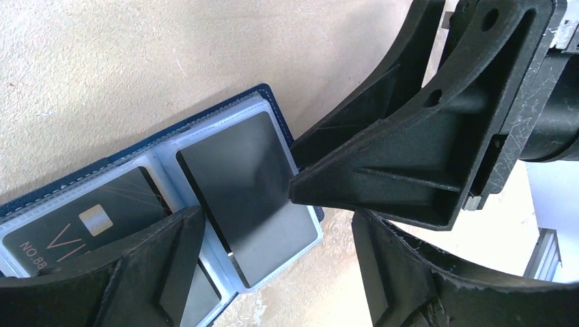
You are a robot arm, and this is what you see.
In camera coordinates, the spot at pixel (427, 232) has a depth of thirty-one centimetres.
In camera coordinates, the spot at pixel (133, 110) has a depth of fourteen centimetres.
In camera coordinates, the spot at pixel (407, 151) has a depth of fourteen centimetres.
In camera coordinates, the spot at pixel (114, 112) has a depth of fourteen centimetres.
